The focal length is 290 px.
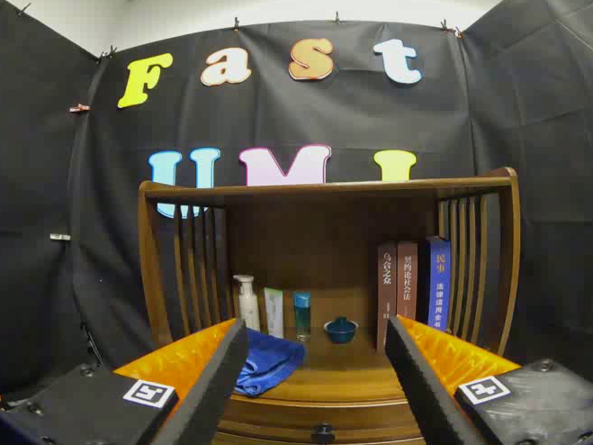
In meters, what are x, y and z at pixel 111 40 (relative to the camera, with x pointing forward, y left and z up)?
(1.240, 1.243, 1.299)

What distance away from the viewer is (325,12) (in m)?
1.179

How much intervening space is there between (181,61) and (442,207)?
4.460 ft

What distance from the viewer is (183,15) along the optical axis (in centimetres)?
124.2

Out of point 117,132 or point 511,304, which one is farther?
point 117,132

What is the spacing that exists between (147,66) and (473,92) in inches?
62.98

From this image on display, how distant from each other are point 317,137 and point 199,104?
0.550 meters

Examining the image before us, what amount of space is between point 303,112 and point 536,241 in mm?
1022

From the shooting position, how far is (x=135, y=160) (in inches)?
44.24

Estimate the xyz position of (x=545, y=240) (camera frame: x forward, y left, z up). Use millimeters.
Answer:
(681, -779, -83)

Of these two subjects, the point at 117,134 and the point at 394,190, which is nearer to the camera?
the point at 394,190

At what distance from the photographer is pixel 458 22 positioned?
1.103 metres

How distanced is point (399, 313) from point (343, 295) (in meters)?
0.205

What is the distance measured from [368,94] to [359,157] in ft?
1.091

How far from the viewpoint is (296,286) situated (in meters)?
0.735

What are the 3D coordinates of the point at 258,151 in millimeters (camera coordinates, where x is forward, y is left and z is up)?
(1090, 147, 307)

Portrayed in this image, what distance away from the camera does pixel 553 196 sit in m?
0.652

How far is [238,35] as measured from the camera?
1.157 metres

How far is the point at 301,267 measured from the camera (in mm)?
732

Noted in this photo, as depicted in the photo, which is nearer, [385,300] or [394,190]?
[394,190]

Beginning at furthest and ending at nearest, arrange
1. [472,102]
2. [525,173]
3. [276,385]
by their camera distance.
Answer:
[472,102] > [525,173] > [276,385]

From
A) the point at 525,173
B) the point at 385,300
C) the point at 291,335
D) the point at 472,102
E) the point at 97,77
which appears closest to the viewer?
the point at 385,300

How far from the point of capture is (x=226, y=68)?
1.142 m
